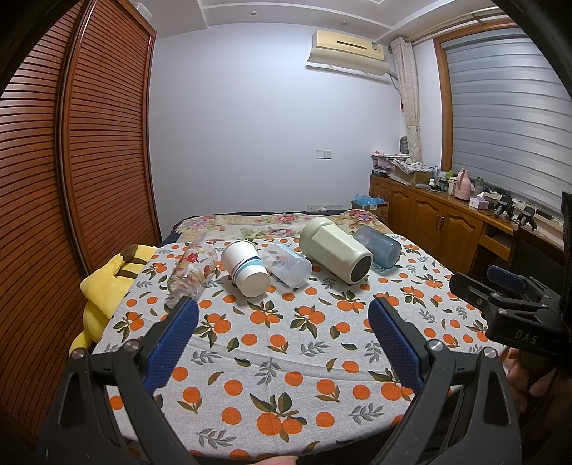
pixel (268, 98) range from camera (feet): 6.3
distance from camera to pixel (206, 330) (feet): 0.9
Euclidean pixel (186, 210)–pixel (268, 98) (feet): 4.9
pixel (244, 169) depth (feet): 7.2
